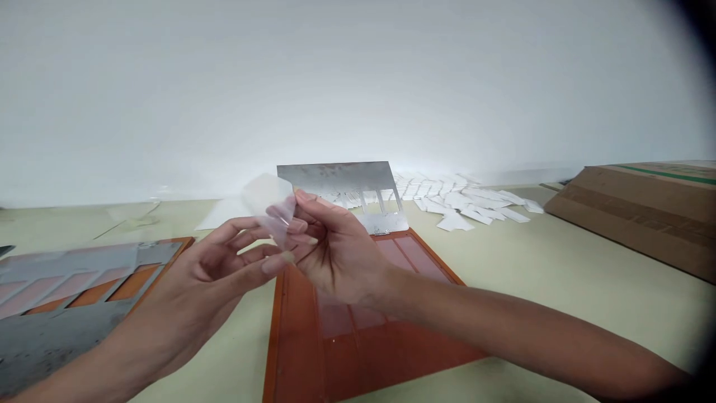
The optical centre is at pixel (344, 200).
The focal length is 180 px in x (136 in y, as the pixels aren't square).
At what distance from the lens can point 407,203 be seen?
0.565 metres

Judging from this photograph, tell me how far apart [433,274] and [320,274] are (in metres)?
0.263

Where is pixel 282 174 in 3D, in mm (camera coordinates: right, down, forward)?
(-146, -83, 416)

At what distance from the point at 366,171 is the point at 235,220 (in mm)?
350

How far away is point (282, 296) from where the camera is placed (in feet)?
0.879

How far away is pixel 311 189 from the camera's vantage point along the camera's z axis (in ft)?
1.362

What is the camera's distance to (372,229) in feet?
1.338

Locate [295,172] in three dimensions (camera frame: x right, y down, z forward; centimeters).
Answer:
(-11.5, -9.1, 42.0)

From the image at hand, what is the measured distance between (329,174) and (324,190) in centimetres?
5.5

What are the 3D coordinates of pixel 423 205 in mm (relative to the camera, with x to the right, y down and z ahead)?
(250, 18, 551)

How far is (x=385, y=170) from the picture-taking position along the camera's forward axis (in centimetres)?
45.7

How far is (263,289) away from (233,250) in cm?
19.1

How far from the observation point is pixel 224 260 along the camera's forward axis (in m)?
0.156

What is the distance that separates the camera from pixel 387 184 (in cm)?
44.7

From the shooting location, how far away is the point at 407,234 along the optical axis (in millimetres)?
409

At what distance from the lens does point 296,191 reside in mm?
151
